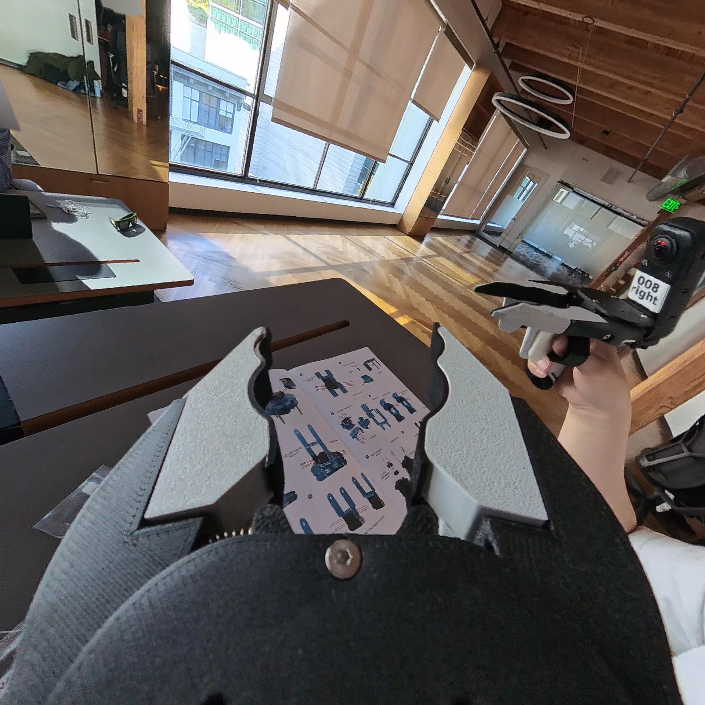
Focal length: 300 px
(1) What is the distance between the camera and the wooden floor at (381, 267) (meters)? Leave out the unit.
Solution: 4.29
(2) The spot at pixel (580, 311) closer than the spot at pixel (372, 82)? (Y/N)
Solution: Y
(3) What distance separates the spot at pixel (229, 164) from the camera (meters)? Leave out the unit.
Solution: 3.43
(4) Could you estimate how far the spot at pixel (321, 494) is from the camera (meters)? Leave out the unit.
Solution: 0.36
(5) What's the depth to the spot at pixel (171, 498) (meters)? Leave out the unit.
Solution: 0.06
(6) Guess how far the spot at pixel (356, 91) is from the lens. [meters] Leave out the unit.
Solution: 3.76
